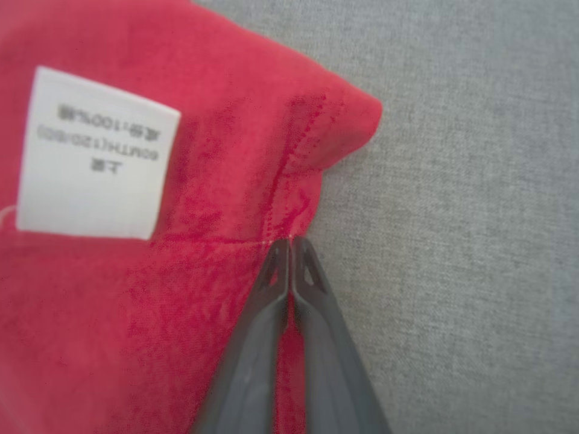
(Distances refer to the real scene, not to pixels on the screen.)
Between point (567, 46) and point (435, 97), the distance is 6.5 cm.
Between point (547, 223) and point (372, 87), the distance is 8.1 cm.
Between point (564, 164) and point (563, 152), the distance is 0.5 cm.
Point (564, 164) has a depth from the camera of 10.0 cm.
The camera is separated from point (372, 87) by 12.0 cm.
